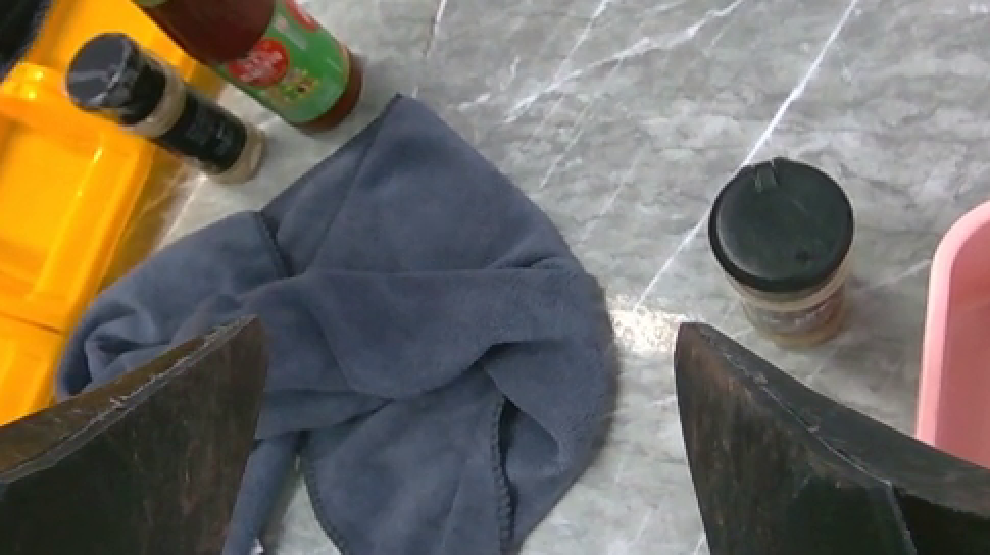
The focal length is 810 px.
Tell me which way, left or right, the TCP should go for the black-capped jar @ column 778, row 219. right
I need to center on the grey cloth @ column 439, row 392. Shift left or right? left
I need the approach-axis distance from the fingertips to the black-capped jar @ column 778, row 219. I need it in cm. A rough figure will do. 8
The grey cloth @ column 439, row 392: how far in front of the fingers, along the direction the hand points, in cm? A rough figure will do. 10
